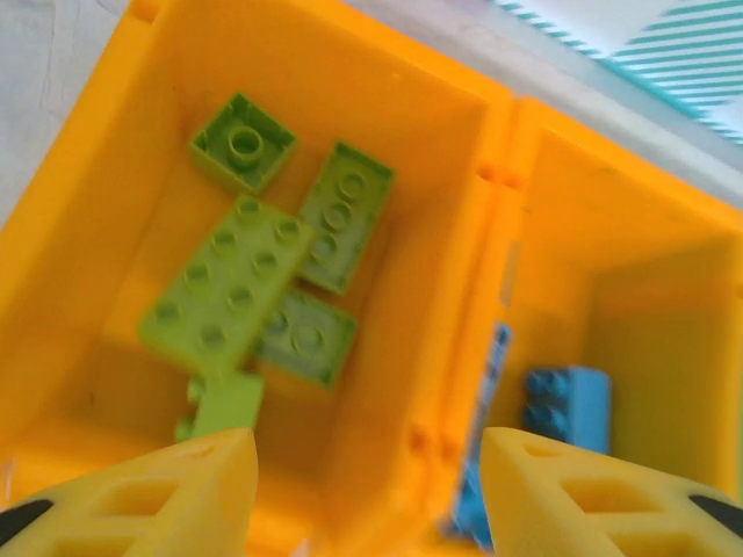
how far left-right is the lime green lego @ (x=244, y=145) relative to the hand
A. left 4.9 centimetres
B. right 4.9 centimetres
A.
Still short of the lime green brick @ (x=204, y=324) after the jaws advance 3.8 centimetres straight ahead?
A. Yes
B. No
A.
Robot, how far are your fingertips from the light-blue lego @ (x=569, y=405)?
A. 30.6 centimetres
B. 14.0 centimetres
B.
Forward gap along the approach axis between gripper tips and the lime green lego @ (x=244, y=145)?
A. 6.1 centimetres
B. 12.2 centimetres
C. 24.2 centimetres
B.
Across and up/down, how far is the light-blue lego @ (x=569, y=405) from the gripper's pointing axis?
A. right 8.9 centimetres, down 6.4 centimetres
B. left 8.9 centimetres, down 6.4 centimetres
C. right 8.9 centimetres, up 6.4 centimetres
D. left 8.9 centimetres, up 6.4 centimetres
A.
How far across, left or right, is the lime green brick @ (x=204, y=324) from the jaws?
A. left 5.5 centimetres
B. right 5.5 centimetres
A.
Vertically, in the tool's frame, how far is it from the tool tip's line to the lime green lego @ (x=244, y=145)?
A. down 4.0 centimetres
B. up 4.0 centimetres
B.
